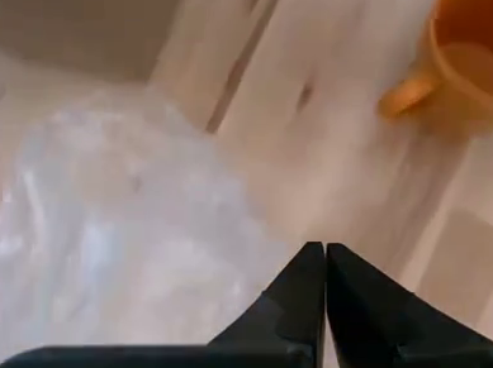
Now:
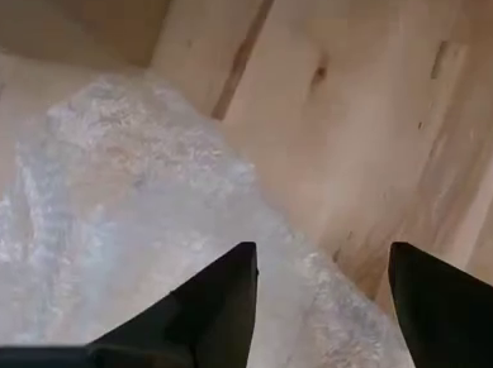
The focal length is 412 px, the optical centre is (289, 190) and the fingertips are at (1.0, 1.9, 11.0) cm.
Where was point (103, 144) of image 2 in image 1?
[104, 150]
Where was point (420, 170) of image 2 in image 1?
[387, 190]
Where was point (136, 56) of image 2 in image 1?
[138, 71]
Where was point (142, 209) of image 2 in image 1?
[139, 210]
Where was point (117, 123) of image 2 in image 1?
[117, 132]
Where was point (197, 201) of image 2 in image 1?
[189, 206]
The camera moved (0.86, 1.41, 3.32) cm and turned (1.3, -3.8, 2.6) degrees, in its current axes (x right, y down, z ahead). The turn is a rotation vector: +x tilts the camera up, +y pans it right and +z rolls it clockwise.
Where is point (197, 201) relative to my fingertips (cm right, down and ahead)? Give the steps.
Match in image 1: (189, 206)
Lens distortion: small
Without the rotation = (189, 206) rotated by (-1.3, 3.8, -2.6) degrees = (218, 219)
Shift in x = 218 − 197 = 21 px
Pixels from centre = 218 − 289 = -71 px
Depth = (focal length × move right − pixels from centre × move ahead) ÷ shift = (412 × 0.86 − (-71) × 3.32) ÷ 21 = (354.32 − (-235.72)) ÷ 21 = 590.04 ÷ 21 = 28.1 cm
Right of the camera = (x − centre x) × depth ÷ focal length = (197 − 289) × 28.1 ÷ 412 = -6.3 cm
Down from the camera = (y − centre y) × depth ÷ focal length = (201 − 190) × 28.1 ÷ 412 = 0.8 cm
Offset = (right, down, depth) − fingertips = (-6.3, 0.8, 28.1) − (1.0, 1.9, 11.0) = (-7.3, -1.1, 17.1) cm
If I closed now, would that point be between the fingertips? no
